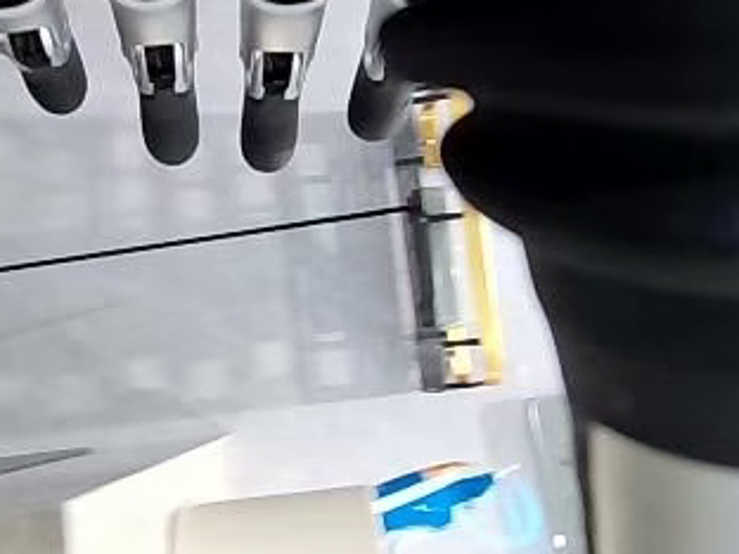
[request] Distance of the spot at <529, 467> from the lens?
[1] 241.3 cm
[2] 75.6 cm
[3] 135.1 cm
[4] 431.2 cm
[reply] [2]
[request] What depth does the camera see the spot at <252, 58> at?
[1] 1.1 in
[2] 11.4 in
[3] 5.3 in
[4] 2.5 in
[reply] [3]
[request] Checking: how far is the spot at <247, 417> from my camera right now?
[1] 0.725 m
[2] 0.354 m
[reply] [1]
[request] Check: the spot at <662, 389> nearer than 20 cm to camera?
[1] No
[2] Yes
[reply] [2]
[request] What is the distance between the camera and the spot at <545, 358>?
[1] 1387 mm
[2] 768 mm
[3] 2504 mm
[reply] [2]
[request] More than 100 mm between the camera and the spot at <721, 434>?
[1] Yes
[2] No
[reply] [2]
